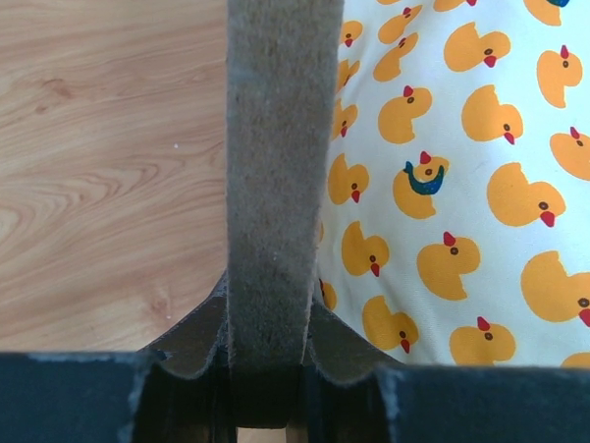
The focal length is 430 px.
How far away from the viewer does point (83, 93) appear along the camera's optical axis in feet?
0.990

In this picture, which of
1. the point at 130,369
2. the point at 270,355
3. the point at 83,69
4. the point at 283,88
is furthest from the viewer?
the point at 83,69

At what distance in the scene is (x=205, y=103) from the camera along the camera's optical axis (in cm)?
30.8

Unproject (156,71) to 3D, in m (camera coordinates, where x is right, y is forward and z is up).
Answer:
(-0.103, 0.310, 0.112)

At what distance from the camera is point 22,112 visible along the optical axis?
0.295 metres

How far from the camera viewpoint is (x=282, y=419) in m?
0.091

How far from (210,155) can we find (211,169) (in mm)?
10

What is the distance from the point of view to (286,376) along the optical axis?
8.3 centimetres

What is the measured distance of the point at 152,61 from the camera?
31.1 centimetres

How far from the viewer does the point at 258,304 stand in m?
0.075

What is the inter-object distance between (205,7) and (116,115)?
4.29 inches

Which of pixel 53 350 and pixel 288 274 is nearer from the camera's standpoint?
pixel 288 274

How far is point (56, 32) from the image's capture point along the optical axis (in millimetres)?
309

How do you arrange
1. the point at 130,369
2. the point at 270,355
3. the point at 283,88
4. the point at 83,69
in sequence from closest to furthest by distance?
the point at 130,369, the point at 283,88, the point at 270,355, the point at 83,69

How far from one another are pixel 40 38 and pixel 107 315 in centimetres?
21.4

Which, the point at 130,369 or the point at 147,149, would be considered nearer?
the point at 130,369

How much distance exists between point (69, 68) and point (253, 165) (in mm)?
308

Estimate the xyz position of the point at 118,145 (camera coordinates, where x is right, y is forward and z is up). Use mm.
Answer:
(-127, 297, 54)

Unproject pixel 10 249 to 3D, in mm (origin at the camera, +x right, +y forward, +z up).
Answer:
(-195, 277, -19)

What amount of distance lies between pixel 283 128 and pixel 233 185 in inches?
0.47

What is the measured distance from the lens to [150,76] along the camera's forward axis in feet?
1.012

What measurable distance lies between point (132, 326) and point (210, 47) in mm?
210
